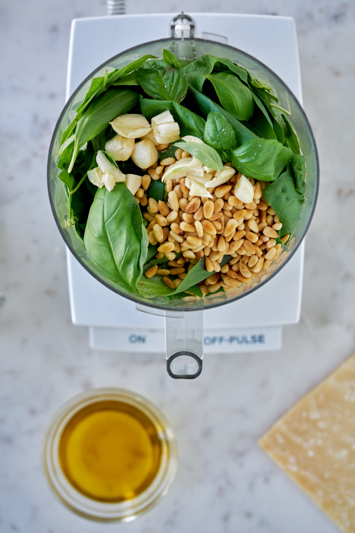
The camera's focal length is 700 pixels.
The true length of the peeled garlic clove at pixel (131, 125), not its pixel size, is 25 millimeters.
Looking at the fresh green basil at pixel (116, 236) and the food processor, the one further back is the food processor.
The physical width of the peeled garlic clove at pixel (131, 125) comes out to 15 millimeters.
The longest measurement of the fresh green basil at pixel (116, 236) is around 60 millimeters.
